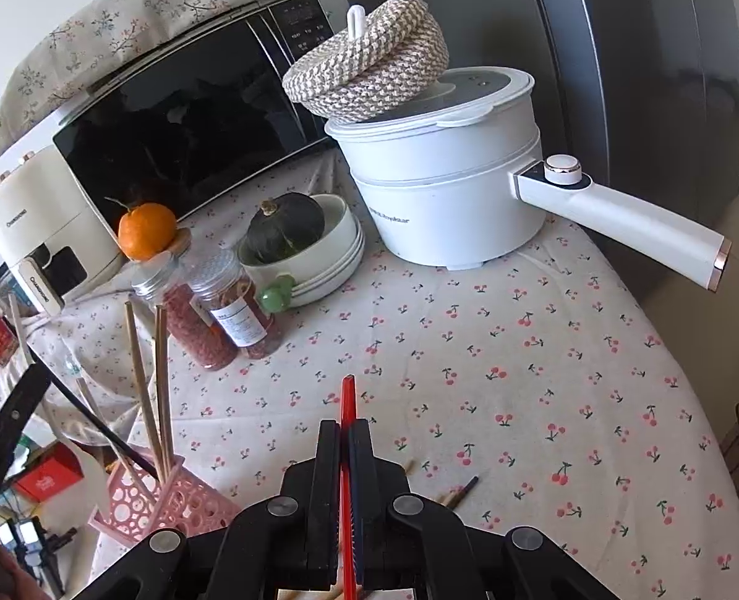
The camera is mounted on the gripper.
Input: distance from camera to point (496, 583)? No need to be exact. Spell it out.
Output: six centimetres
Input: distance from camera to point (421, 377)? No need to be exact. Spell it out.
Output: thirty-three centimetres
Input: distance from camera to point (496, 474)? No need to be exact. Spell it out.
Output: twenty-four centimetres
Input: distance from camera to point (286, 220)? No need to be exact. Spell it out.
Output: forty-three centimetres
Input: distance from camera to point (162, 207)? No need to be exact. Spell it out.
Output: forty-three centimetres
Input: distance from camera to point (517, 259)? No need to be exact. Spell it out.
Output: forty centimetres
